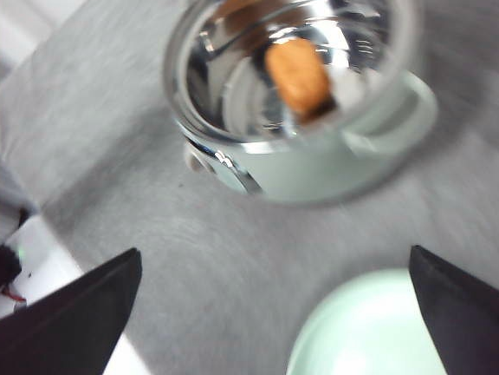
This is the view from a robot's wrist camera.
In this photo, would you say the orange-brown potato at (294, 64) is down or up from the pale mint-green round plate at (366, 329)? up
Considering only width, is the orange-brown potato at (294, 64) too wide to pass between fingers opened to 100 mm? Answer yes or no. no
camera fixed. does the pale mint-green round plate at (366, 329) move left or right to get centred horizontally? left
